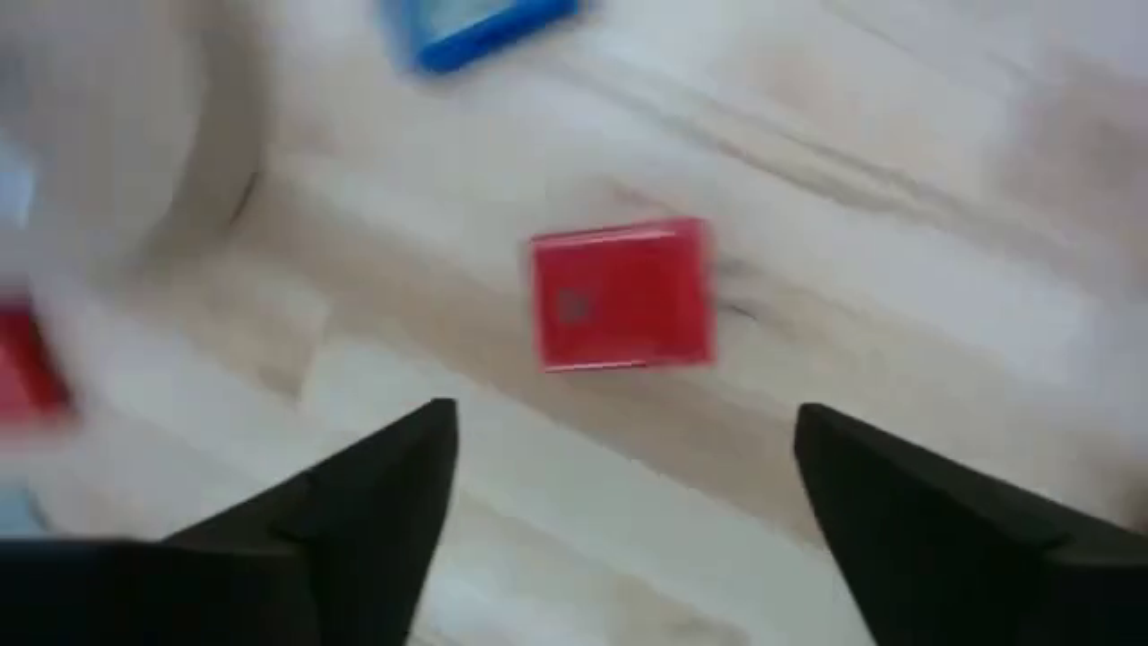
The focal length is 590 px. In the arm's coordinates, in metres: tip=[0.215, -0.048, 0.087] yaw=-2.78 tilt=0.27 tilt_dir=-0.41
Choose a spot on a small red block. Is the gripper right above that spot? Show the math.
Small red block: at (623, 316)
Where the gripper would land: (655, 348)
Offset right in the image ≈ -0.009 m
Offset up in the image ≈ 0.009 m
Image right, in the arm's axes = (cos(yaw), sin(yaw)) = (cos(-2.78), sin(-2.78)) = (-0.935, -0.354)
Image up, in the arm's axes = (-sin(yaw), cos(yaw)) = (0.354, -0.935)
Move = offset right × image right + offset up × image up = -0.009 × (-0.935, -0.354) + 0.009 × (0.354, -0.935) = (0.012, -0.005) m
Target = tip + move = (0.215, -0.048) + (0.012, -0.005) = (0.227, -0.053) m
Length of the move = √(0.012² + (-0.005)²) = 0.013 m
Lined up (within 0.02 m)? 0.013 < 0.02, so yes
